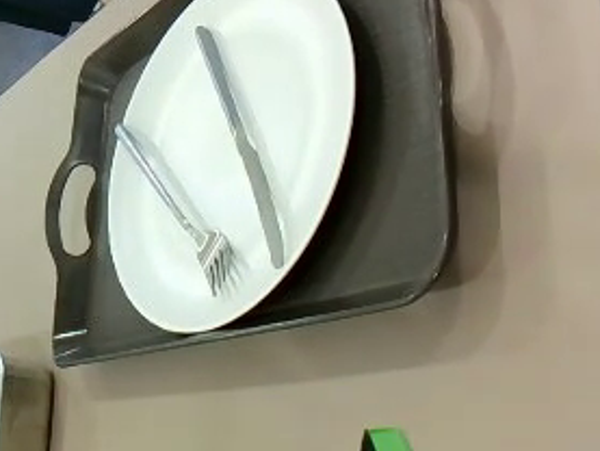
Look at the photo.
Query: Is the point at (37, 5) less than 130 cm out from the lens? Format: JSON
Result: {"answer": false}
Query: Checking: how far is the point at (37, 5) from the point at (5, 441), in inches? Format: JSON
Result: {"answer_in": 81.6}
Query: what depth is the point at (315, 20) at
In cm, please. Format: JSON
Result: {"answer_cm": 48.1}
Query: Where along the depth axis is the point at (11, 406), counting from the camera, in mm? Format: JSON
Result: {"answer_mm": 610}
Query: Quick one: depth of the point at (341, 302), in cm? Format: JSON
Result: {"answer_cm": 42.8}
